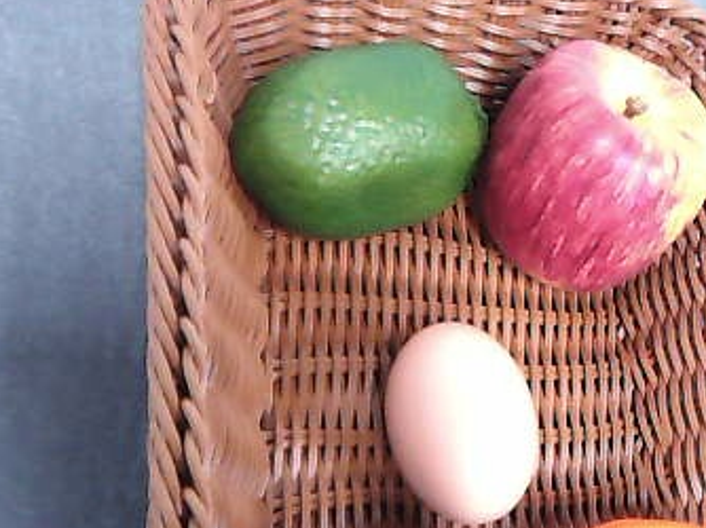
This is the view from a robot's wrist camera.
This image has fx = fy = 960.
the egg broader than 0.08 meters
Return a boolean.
false

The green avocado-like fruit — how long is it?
roughly 0.077 meters

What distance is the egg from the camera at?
roughly 0.268 meters

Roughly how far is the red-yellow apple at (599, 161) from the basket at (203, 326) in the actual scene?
roughly 0.124 meters

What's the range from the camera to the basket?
roughly 0.233 meters

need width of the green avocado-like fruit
roughly 0.053 meters

